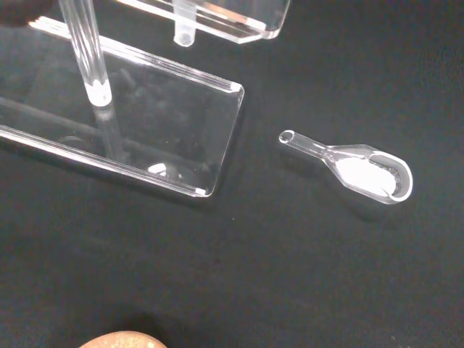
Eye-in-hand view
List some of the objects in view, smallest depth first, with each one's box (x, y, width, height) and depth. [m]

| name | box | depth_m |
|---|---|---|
| clear plastic tray | [0, 17, 244, 180] | 0.334 |
| clear scoop | [279, 130, 134, 74] | 0.343 |

